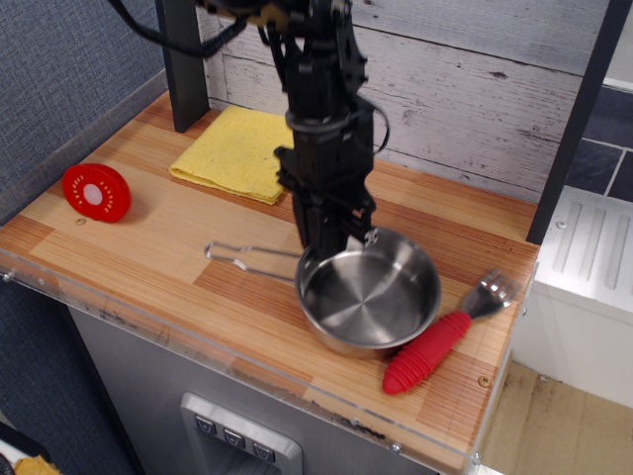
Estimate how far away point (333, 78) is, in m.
0.35
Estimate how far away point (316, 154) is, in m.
0.38
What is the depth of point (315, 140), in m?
0.37
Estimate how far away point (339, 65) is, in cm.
34.2
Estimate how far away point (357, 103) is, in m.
0.38
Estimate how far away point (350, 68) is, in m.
0.36
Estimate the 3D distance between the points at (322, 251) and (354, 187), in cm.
5.7
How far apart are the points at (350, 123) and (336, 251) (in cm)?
9.9
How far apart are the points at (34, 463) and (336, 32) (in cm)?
25.7
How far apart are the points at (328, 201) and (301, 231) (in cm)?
4.4
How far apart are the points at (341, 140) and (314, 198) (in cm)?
5.1
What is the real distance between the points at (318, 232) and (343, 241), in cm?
3.2
